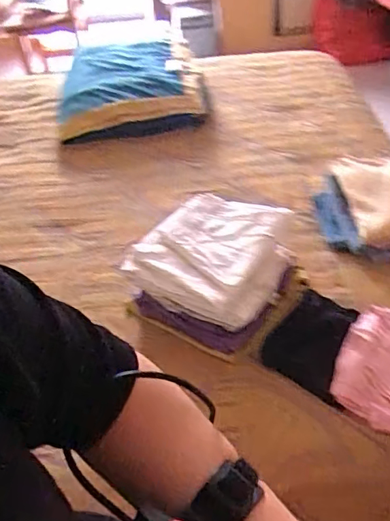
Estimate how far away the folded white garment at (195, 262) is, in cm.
114.4
